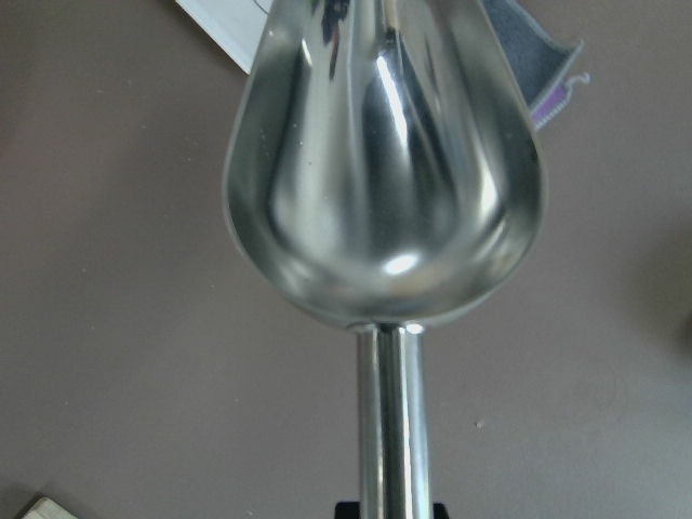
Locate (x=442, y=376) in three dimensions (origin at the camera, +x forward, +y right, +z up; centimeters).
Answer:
(38.6, 7.4, -9.2)

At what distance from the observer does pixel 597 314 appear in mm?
382

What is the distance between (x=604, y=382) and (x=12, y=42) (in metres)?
0.49

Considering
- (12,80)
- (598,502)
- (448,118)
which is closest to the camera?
(448,118)

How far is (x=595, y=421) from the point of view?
400 millimetres

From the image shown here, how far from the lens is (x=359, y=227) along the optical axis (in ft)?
0.41

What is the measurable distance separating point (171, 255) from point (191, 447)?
15.1 cm

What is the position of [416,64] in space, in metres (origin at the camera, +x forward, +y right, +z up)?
(0.143, 0.020, 0.055)

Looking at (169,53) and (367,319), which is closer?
(367,319)

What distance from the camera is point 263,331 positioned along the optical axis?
37.1cm

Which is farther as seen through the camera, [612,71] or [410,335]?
[612,71]

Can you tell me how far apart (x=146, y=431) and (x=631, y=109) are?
428 mm

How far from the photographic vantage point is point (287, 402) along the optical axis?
1.257ft

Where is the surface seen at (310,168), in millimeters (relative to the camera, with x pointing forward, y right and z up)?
(130, -9, 23)

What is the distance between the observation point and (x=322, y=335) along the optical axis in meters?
0.37

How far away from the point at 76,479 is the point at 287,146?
1.243ft

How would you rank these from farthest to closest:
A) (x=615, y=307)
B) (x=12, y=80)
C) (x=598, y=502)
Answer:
(x=598, y=502) → (x=615, y=307) → (x=12, y=80)

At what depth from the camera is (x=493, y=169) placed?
144mm

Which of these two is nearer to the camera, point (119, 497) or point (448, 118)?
point (448, 118)

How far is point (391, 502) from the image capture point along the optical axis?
9.1 centimetres

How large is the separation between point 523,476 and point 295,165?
0.38 m

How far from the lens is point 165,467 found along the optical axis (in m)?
0.39

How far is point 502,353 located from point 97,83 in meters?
0.35
